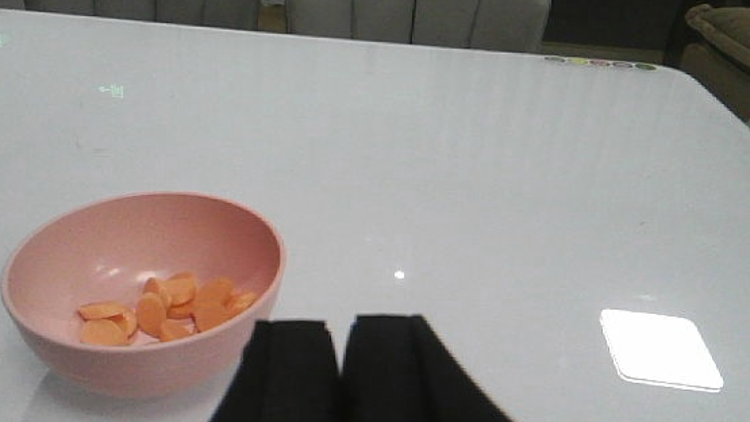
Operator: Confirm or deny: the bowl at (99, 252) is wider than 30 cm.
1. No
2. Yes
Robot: 1
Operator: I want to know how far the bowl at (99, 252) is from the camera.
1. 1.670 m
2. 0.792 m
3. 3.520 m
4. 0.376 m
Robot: 4
